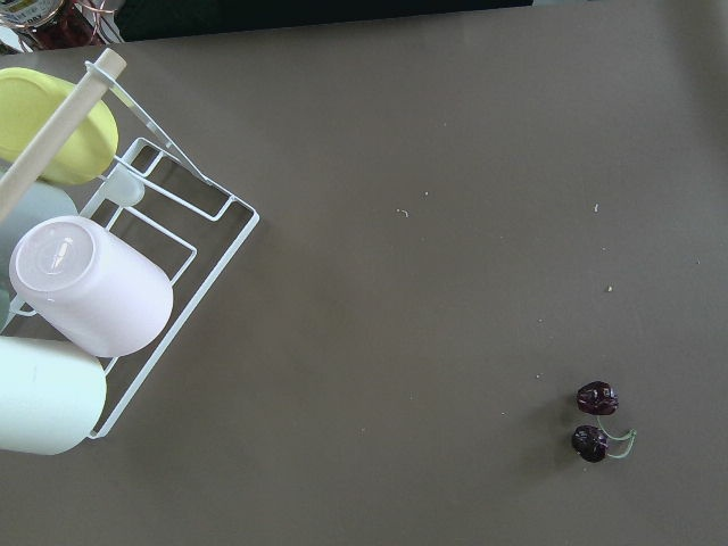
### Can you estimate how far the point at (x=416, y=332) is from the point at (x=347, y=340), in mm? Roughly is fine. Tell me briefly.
Estimated: 58 mm.

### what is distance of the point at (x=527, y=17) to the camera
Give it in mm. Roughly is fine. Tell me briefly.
Estimated at 495 mm.

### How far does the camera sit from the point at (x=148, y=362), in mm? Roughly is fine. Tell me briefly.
432 mm.

